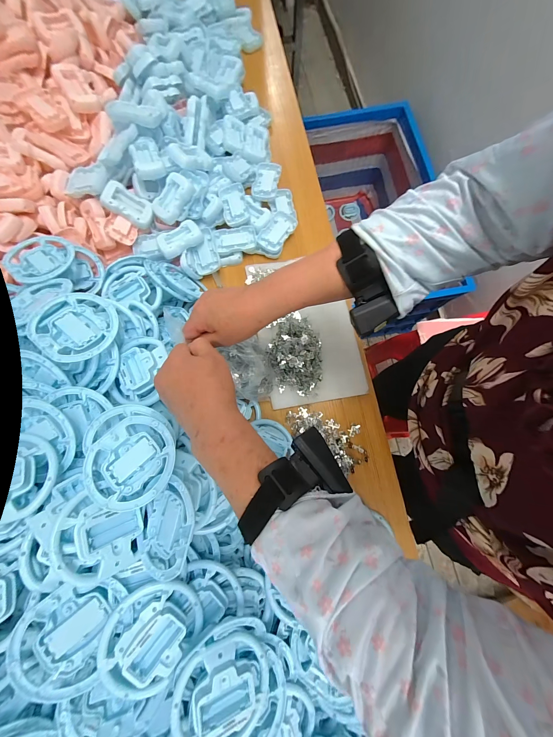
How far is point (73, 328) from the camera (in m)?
0.361
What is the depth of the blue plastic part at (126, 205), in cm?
51.5
